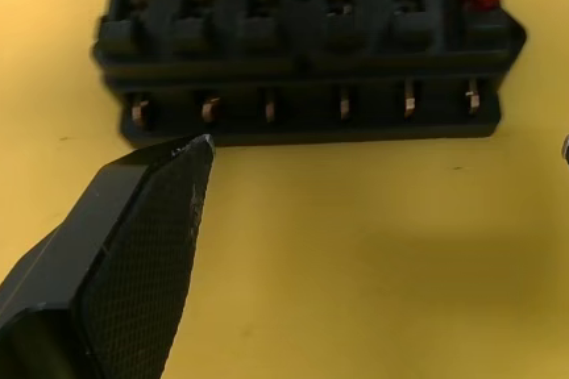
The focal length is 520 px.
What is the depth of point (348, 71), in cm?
11.6
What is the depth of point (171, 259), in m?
0.079
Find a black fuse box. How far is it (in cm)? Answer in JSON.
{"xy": [266, 38], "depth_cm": 11.0}
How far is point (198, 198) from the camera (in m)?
0.096
